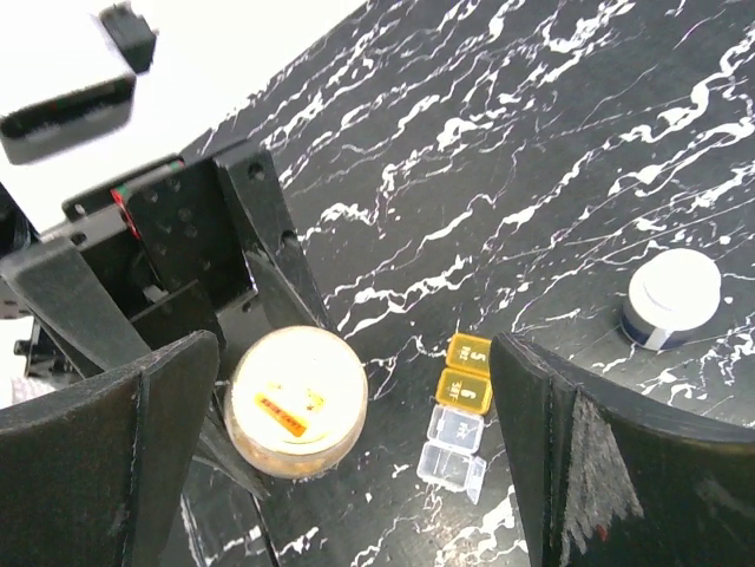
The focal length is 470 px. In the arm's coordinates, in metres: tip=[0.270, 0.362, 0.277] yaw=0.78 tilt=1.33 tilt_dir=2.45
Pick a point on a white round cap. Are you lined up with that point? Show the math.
White round cap: at (675, 289)
Spot straight below the gripper: (475, 428)
Gap right in the image: about 0.135 m
Gap up in the image: about 0.064 m
Image right, in the arm's axes = (cos(yaw), sin(yaw)) = (cos(0.78), sin(0.78)) = (0.711, 0.703)
Image up, in the arm's axes = (-sin(yaw), cos(yaw)) = (-0.703, 0.711)
Move = gap right * image right + gap up * image up = 0.135 * (0.711, 0.703) + 0.064 * (-0.703, 0.711) = (0.051, 0.140) m
Target = tip + move = (0.270, 0.362) + (0.051, 0.140) = (0.321, 0.502) m
Distance to move = sqrt(0.051^2 + 0.140^2) = 0.149 m
Lined up (within 0.02 m)? 0.149 >= 0.02, so no
